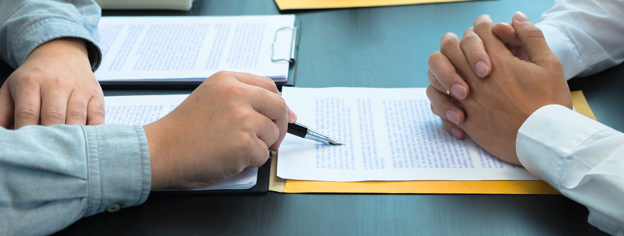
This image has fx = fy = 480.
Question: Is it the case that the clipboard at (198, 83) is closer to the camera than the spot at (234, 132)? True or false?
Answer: False

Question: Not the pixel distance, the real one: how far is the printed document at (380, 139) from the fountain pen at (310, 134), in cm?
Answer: That's roughly 7.7cm.

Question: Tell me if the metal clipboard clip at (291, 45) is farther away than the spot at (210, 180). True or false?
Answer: True

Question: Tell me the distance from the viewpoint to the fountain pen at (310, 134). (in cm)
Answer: 50.1cm.

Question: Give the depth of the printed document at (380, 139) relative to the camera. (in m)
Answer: Depth: 0.519m.

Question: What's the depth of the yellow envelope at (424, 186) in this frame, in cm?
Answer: Roughly 46.2cm.

